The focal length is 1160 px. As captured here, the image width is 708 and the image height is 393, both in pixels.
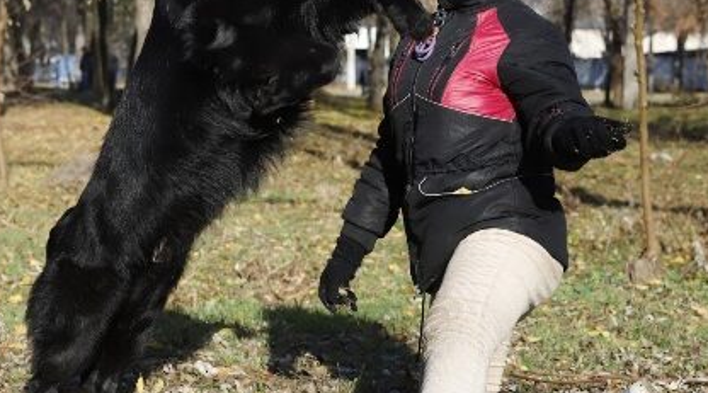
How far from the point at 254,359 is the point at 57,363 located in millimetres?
1845

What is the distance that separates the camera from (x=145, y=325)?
16.8 ft

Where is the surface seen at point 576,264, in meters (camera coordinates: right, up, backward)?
(1.92, -0.59, -10.09)

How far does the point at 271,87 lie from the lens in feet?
14.6

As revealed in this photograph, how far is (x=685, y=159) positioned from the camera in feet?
57.9

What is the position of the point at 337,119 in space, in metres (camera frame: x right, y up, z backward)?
(-0.35, 1.64, -24.67)

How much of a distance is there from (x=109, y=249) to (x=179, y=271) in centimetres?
39

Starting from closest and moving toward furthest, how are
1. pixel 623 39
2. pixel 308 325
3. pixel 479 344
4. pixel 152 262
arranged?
1. pixel 479 344
2. pixel 152 262
3. pixel 308 325
4. pixel 623 39

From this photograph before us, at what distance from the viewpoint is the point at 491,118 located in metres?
4.13

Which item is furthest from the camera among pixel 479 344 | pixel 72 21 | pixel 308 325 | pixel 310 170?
pixel 72 21

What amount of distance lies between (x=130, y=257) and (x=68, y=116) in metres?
21.9

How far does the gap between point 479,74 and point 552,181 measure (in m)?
0.51

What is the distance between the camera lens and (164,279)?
4.95 metres

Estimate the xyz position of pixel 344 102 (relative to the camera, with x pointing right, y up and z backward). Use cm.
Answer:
(-27, 266, -3286)

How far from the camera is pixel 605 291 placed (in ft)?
29.1

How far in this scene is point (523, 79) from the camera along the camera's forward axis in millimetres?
4037

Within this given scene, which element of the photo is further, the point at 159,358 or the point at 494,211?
the point at 159,358

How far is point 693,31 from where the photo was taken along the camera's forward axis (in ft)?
95.6

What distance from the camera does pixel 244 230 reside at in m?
11.7

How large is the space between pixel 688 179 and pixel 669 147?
3.88 metres

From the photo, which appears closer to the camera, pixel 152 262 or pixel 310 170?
pixel 152 262

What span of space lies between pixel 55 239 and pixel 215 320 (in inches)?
114

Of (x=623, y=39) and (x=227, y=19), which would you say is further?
(x=623, y=39)
